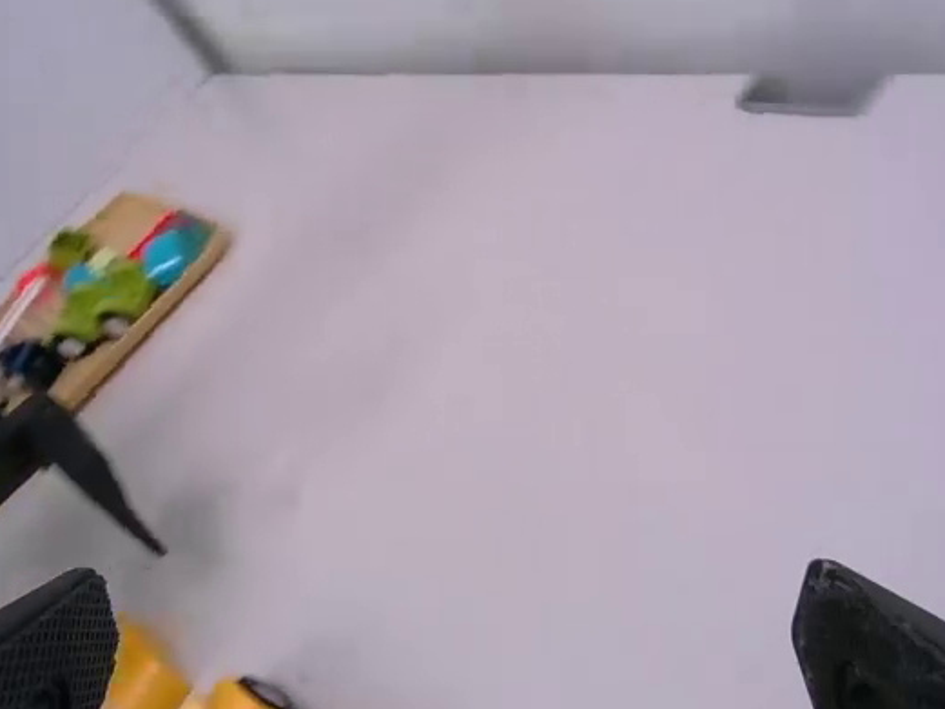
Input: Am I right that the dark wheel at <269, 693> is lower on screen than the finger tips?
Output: yes
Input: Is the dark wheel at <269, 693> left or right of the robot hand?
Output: left
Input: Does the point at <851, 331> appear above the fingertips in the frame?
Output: yes
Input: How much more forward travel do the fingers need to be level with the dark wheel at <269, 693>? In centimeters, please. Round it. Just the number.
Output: 12
